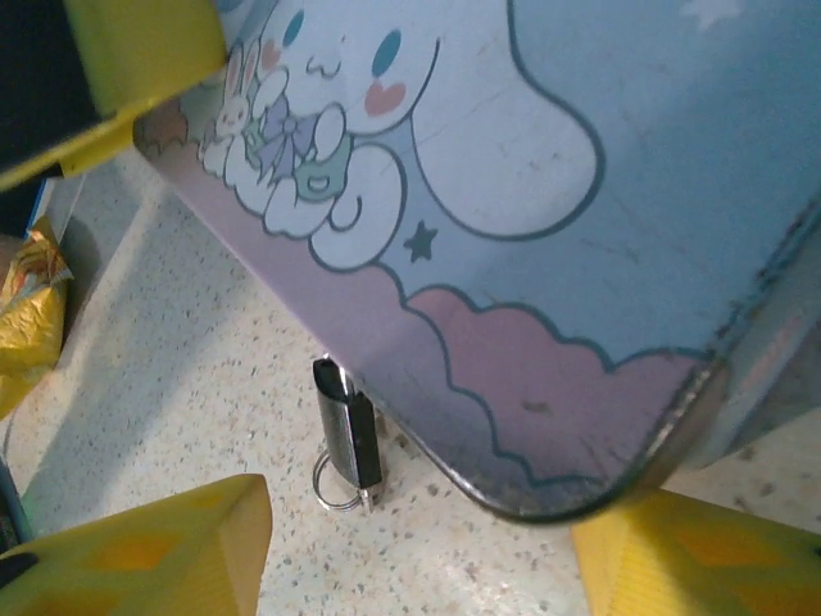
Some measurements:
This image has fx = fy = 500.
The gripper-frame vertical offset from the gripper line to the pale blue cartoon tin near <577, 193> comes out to 5.9 centimetres up.
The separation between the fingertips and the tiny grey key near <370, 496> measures 7.4 centimetres.
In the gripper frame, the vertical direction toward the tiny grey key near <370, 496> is down.
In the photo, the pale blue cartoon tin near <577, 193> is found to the right of the gripper.
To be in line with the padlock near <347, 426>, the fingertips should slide 2.0 centimetres to the left.
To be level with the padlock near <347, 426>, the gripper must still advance 4.5 centimetres.
